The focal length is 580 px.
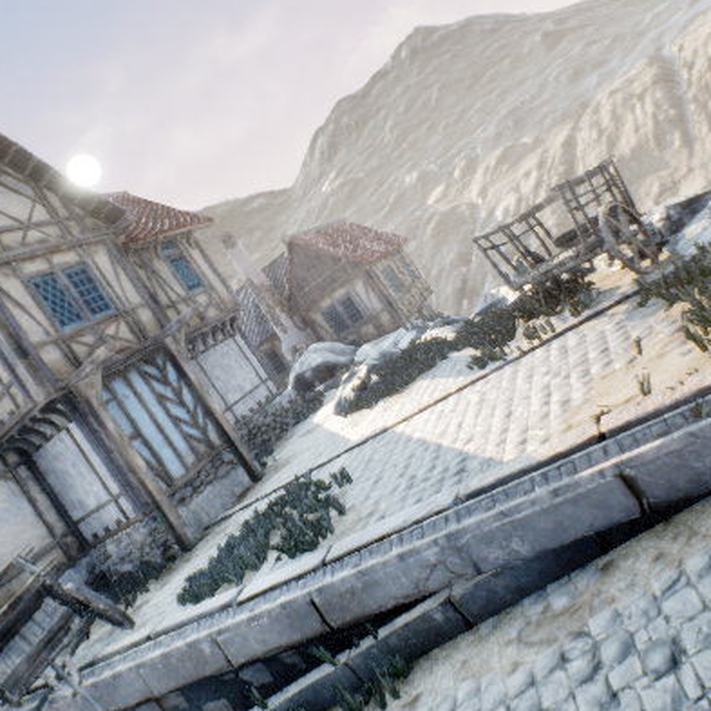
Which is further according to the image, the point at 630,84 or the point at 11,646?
the point at 630,84

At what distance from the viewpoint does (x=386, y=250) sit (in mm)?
26987

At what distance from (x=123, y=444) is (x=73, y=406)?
130 centimetres

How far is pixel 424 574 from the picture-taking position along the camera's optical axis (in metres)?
5.41

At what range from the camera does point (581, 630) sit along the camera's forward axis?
4418mm

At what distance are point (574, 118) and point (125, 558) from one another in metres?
64.6

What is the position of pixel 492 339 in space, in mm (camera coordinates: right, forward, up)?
(2395, 10658, 330)

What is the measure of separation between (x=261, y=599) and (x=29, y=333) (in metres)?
7.58

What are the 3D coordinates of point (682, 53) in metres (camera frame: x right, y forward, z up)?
(27.84, 51.03, 26.11)

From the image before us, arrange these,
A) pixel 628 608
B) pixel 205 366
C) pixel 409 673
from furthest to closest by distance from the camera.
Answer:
pixel 205 366 > pixel 409 673 > pixel 628 608

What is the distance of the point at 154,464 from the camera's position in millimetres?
12022

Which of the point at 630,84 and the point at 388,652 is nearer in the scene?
the point at 388,652

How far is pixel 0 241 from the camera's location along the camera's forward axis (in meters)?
11.2

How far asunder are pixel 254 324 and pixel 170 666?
2246 centimetres

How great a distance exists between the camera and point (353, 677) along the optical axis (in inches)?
240

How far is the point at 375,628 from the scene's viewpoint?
20.0ft

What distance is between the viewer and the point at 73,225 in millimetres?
12993

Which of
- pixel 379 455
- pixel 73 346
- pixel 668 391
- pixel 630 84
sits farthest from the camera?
pixel 630 84

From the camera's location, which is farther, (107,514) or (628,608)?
(107,514)

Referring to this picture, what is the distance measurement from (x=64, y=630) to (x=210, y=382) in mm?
8749

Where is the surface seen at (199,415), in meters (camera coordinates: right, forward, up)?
(-3.75, 13.61, -1.39)

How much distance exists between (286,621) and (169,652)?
180 centimetres

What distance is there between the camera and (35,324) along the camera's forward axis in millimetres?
11039
